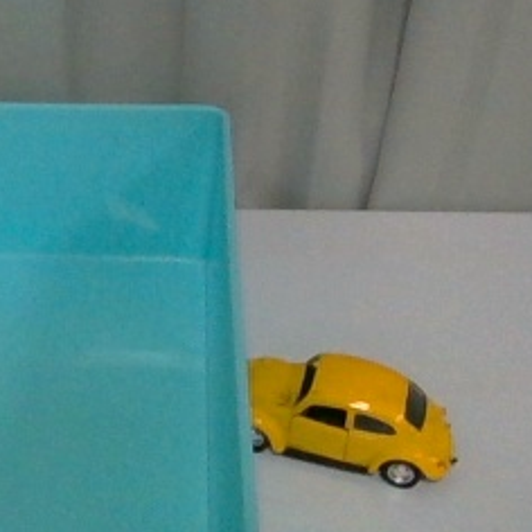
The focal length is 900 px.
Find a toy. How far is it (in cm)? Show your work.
Location: (350, 415)
Edge pixels: (338, 463), (366, 359)
Size in the image = √((366 − 338)² + (463 − 359)²) = 108 px
Real size ≈ 4.9 cm
Depth = focal length × real size / size in the image = 900 × 4.9 / 108 = 40.8 cm
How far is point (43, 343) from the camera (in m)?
0.485
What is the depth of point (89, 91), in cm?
56.3
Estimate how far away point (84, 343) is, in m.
0.485
